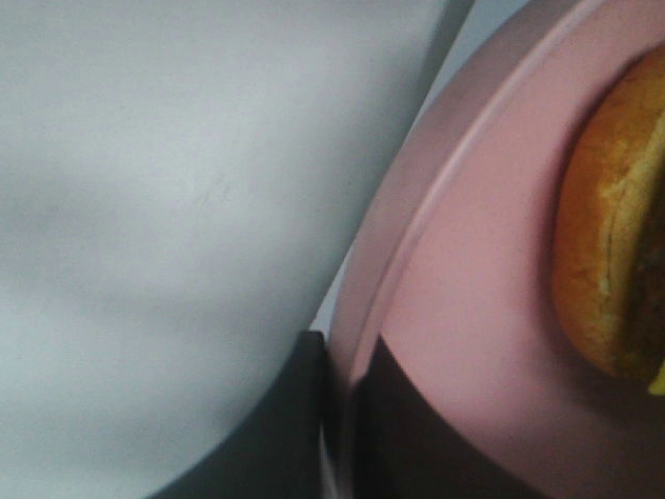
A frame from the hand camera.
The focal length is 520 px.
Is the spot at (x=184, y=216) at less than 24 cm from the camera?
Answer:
Yes.
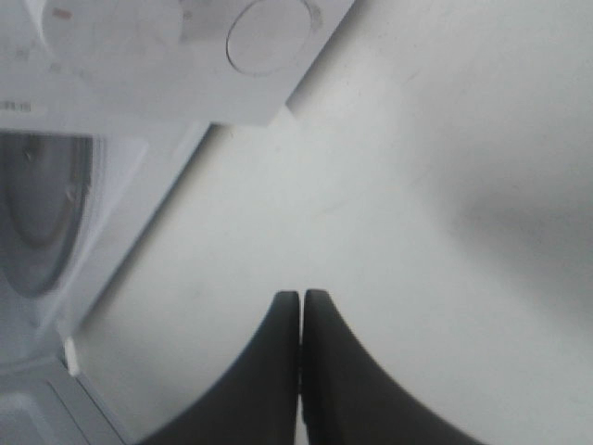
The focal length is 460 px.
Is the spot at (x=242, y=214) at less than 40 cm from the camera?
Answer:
Yes.
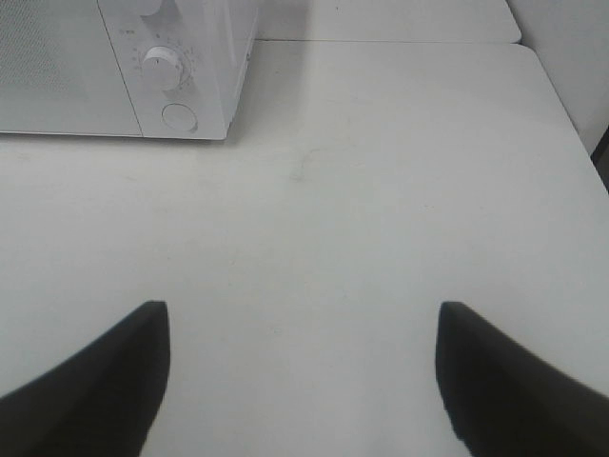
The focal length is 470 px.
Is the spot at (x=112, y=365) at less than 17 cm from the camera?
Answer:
Yes.
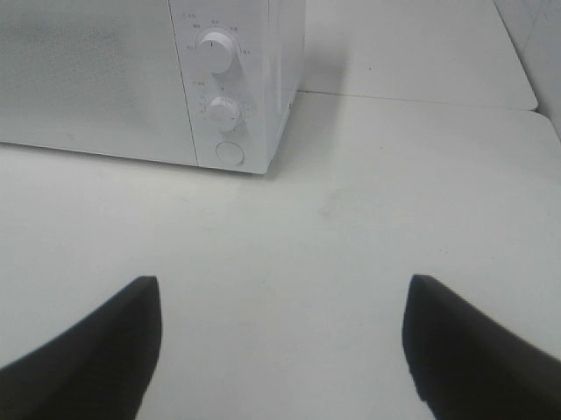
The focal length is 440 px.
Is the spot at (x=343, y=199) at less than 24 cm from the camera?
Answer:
No.
